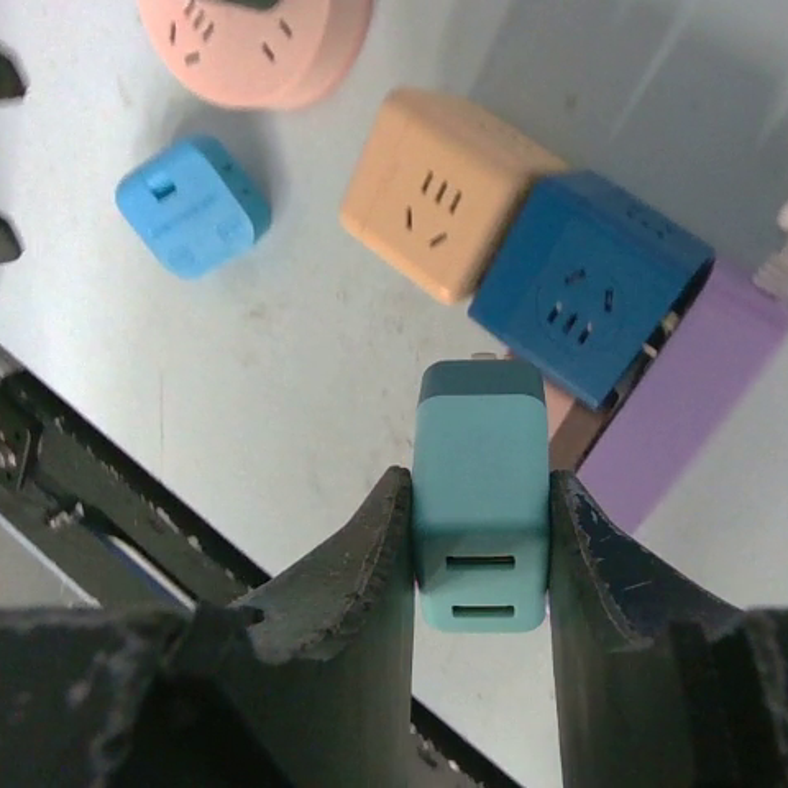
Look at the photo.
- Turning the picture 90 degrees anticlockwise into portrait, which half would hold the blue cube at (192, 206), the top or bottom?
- Bottom.
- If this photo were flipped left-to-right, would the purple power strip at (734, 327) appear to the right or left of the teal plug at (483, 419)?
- Left.
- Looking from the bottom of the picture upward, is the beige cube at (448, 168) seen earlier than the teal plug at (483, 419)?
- No.
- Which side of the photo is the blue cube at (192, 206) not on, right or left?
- Right.
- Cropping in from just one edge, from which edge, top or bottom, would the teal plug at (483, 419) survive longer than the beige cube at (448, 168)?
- Top.
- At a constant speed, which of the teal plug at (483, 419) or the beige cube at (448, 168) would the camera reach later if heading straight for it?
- The beige cube.
